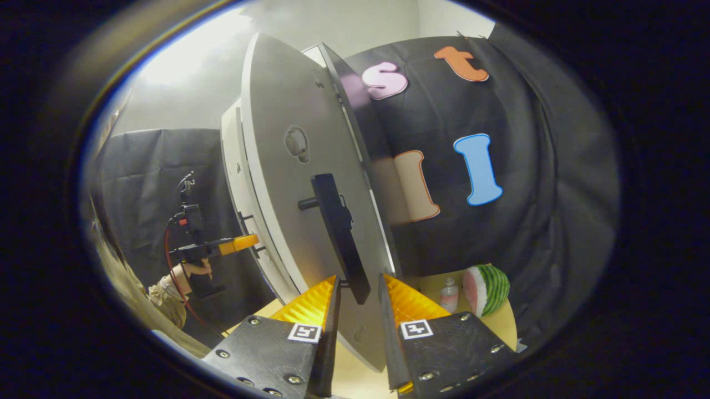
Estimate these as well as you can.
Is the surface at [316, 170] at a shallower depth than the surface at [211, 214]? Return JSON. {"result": true}
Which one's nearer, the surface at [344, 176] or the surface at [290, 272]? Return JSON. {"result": "surface at [290, 272]"}
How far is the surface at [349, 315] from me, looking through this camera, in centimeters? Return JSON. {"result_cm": 16.2}
